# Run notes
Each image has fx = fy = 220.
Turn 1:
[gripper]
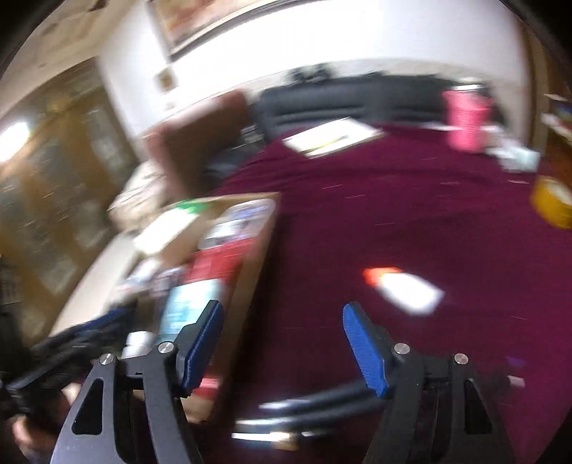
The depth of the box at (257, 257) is 0.243 meters.
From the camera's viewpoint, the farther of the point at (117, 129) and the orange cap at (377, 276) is the point at (117, 129).
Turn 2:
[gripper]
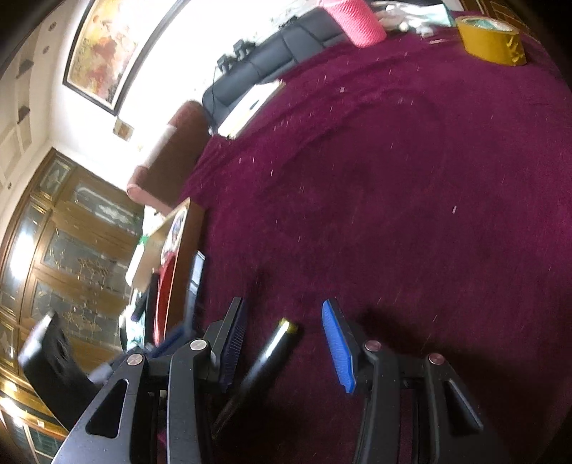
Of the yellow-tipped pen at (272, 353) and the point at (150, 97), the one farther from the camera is the point at (150, 97).
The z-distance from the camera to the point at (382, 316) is 0.124 meters.
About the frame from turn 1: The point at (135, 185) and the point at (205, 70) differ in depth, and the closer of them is the point at (205, 70).
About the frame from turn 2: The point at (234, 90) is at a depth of 1.208 meters.
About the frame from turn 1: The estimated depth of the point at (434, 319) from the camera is 0.166 meters.
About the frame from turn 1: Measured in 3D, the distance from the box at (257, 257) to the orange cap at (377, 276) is 0.133 meters.
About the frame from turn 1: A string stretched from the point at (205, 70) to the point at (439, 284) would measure 2.306 meters.
